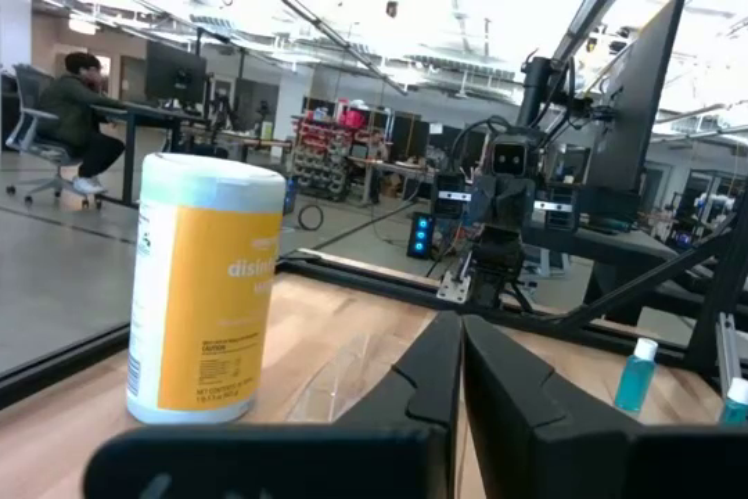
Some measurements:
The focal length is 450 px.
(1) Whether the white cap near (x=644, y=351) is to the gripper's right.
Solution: Yes
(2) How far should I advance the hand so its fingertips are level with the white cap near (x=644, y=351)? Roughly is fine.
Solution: 29 cm
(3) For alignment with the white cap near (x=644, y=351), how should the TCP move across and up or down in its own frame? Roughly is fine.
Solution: Right 21 cm and down 19 cm
